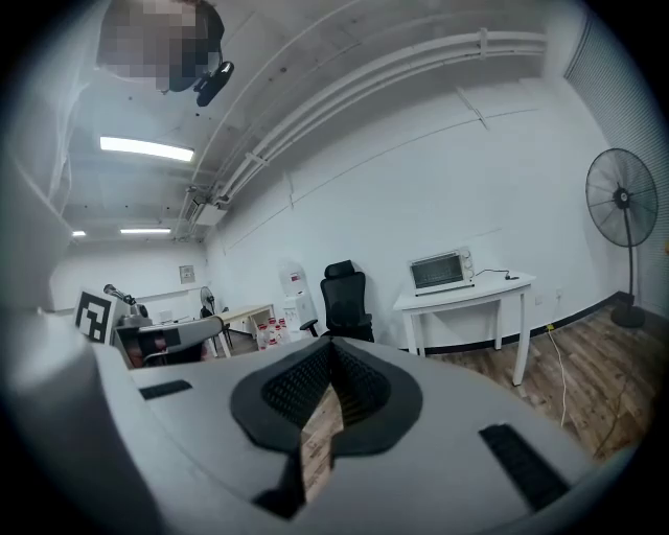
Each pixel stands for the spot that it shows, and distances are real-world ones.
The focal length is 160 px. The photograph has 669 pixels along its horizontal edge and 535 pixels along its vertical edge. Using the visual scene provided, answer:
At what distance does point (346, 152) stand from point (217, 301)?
5.01 m

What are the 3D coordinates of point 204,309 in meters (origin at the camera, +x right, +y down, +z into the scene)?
(-2.468, 0.941, 2.415)

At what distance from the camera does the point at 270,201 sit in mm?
2323

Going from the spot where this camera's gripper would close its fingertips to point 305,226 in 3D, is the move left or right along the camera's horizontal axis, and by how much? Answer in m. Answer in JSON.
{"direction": "left", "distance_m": 0.358}

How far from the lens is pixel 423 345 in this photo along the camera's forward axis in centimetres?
131.5

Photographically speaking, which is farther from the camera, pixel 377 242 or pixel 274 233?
pixel 274 233

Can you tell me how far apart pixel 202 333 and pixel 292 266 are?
6.020 ft

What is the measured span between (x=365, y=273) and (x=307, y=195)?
1.20 m

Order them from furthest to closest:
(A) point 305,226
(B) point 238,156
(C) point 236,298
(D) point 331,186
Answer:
(C) point 236,298 > (B) point 238,156 > (A) point 305,226 > (D) point 331,186

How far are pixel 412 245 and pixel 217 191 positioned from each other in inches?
121.67

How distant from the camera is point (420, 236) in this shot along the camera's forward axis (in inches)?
50.88

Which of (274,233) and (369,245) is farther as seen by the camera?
(274,233)

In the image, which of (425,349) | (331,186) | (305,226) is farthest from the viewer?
(305,226)

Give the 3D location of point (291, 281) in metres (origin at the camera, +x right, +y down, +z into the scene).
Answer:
(-0.533, 0.262, 1.888)

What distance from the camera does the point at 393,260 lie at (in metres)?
1.44

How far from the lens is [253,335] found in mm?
2894

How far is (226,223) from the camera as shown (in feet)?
10.72

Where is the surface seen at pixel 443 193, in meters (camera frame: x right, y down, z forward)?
(0.950, -0.579, 1.148)

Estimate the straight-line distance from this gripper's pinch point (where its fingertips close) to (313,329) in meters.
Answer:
1.45

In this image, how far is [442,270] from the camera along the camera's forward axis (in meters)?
0.87

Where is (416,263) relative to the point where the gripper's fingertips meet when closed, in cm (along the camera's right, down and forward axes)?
(53.7, -3.0, 84.1)

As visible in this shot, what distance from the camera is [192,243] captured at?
394.5 centimetres

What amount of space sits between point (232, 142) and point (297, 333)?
306.0 cm

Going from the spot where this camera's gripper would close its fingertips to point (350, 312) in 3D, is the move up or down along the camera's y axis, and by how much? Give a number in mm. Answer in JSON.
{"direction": "down", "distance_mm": 467}

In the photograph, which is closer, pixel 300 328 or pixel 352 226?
pixel 300 328

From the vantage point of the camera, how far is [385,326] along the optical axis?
151.8cm

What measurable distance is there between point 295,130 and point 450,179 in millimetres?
1658
